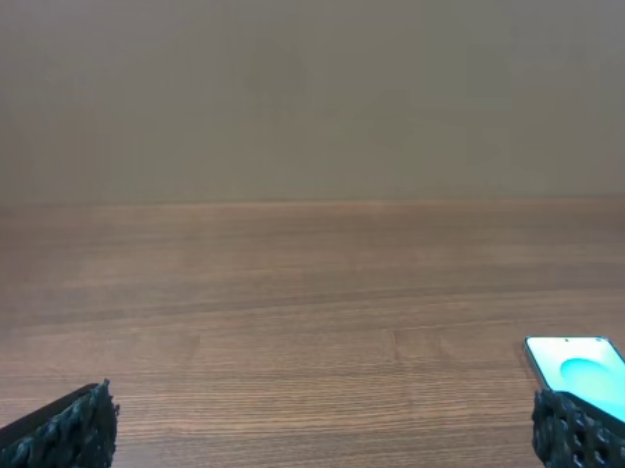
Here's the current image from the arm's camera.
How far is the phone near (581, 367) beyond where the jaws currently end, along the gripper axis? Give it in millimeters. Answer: About 193 mm.
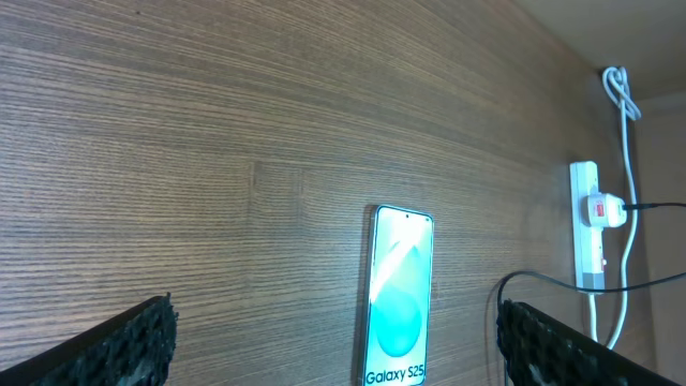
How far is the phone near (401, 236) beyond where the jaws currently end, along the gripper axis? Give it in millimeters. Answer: About 176 mm.
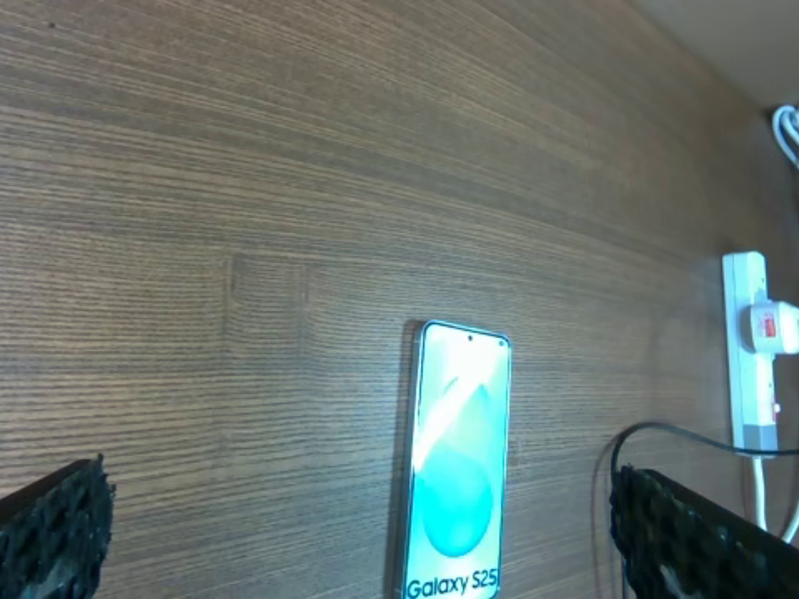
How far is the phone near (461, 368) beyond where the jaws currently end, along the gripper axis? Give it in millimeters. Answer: About 176 mm.
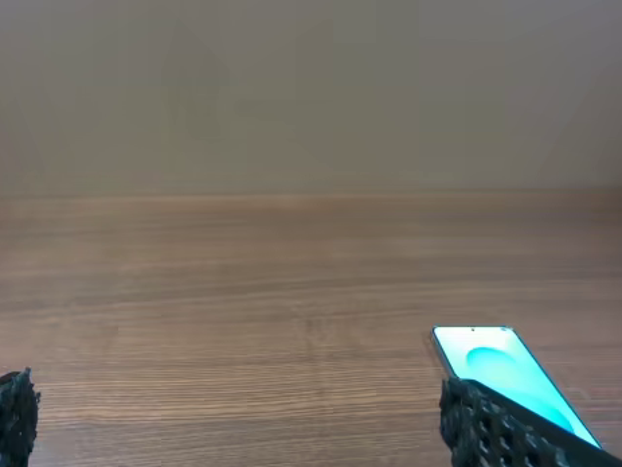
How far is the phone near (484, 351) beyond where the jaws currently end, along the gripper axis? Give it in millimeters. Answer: About 198 mm.
